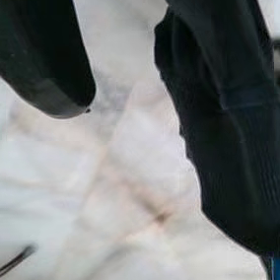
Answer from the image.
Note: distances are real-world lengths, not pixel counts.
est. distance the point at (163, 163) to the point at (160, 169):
23 mm.
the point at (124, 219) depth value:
1158 mm.
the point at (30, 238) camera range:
1175 mm.
